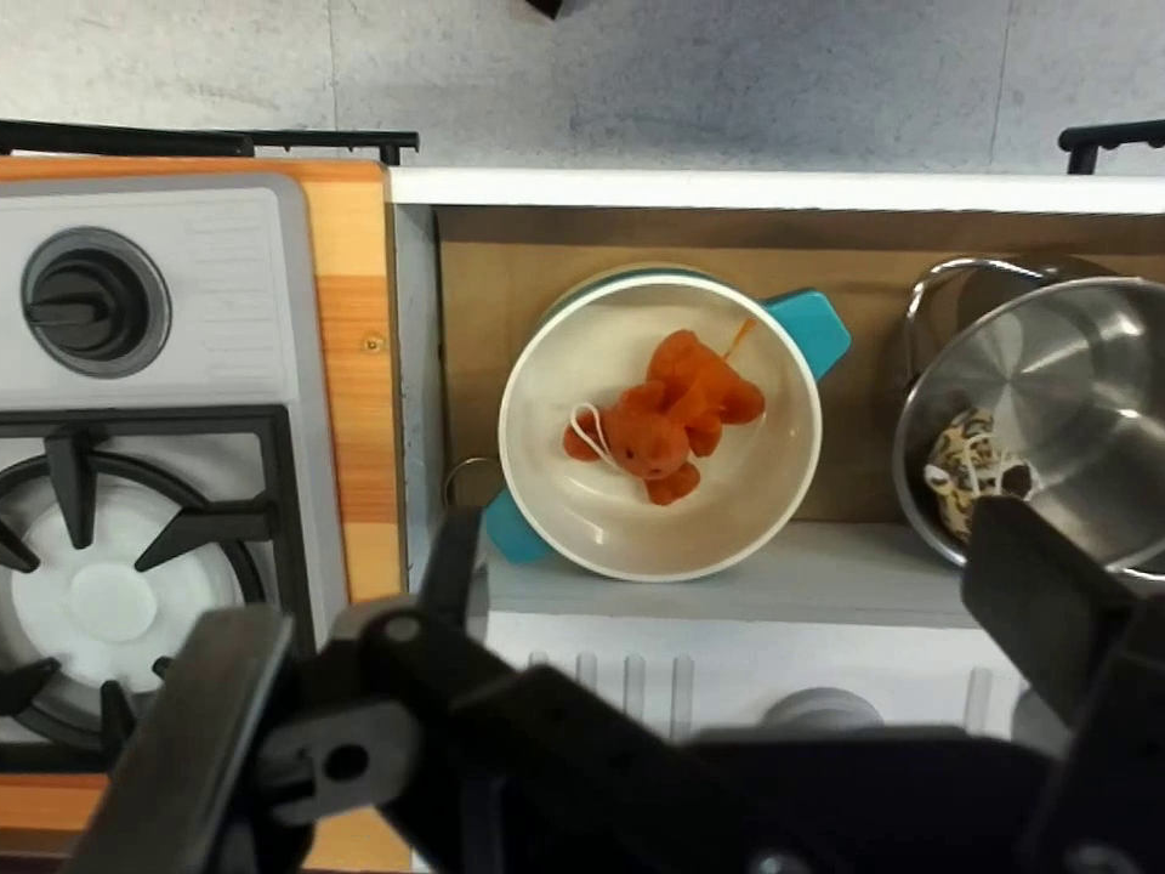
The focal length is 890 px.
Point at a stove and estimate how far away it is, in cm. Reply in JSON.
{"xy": [100, 607], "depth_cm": 33.7}
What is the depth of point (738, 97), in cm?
82.2
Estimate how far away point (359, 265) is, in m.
0.306
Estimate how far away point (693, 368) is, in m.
0.358
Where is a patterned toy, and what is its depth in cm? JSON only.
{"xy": [966, 466], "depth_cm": 35.8}
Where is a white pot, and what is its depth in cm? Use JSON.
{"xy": [754, 504], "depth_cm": 35.6}
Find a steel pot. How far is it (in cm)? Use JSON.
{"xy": [1130, 365], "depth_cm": 35.0}
